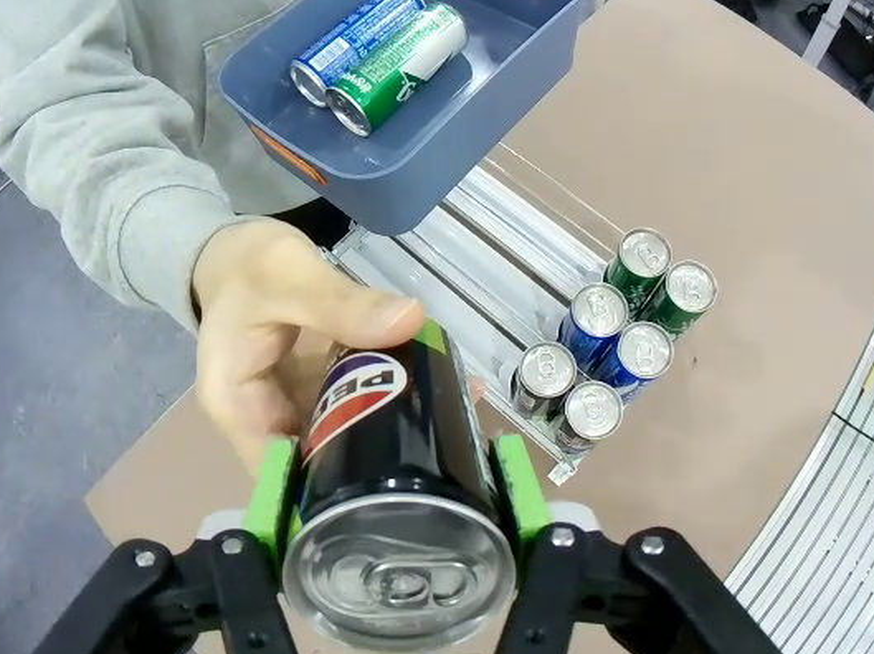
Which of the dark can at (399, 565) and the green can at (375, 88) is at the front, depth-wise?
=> I'd say the dark can.
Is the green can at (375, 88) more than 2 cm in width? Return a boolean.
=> true
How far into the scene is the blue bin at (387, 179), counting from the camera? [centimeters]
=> The camera is 38.0 cm from the blue bin at (387, 179).
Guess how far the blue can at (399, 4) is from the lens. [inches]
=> I'd say 19.2 in.
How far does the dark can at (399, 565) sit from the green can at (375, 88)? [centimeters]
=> ~40.5 cm
